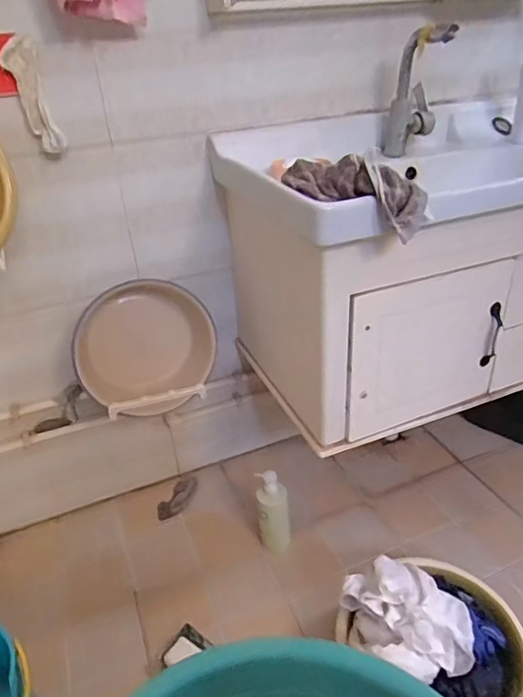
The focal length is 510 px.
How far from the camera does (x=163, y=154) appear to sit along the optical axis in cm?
101.2

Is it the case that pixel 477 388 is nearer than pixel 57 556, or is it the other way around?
pixel 477 388

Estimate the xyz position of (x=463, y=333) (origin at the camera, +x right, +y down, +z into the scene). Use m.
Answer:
(0.376, -0.027, 0.954)

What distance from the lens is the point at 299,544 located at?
1156 millimetres

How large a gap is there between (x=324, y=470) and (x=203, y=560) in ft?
1.29

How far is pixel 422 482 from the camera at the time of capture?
140.7 centimetres

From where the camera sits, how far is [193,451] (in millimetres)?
1384

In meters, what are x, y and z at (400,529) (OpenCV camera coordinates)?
(0.347, 0.452, 1.279)

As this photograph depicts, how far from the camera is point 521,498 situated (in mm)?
1359

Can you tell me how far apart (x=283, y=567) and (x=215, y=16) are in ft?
3.64

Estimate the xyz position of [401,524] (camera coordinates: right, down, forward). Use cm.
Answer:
(35.1, 44.3, 128.8)

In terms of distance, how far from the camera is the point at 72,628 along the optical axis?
3.912 feet

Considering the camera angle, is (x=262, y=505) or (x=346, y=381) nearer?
(x=346, y=381)

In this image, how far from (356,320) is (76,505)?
93.1 cm

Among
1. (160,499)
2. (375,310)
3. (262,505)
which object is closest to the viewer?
(375,310)

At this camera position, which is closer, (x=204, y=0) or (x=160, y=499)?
(x=204, y=0)

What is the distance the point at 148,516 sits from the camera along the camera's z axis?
1.34 metres

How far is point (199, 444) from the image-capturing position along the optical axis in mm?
1380

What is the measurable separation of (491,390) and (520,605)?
46.7 centimetres

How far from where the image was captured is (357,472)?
1.40m

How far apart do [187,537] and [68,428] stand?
1.331ft

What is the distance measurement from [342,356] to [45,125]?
657mm

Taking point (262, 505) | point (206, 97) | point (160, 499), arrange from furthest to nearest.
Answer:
point (160, 499)
point (262, 505)
point (206, 97)
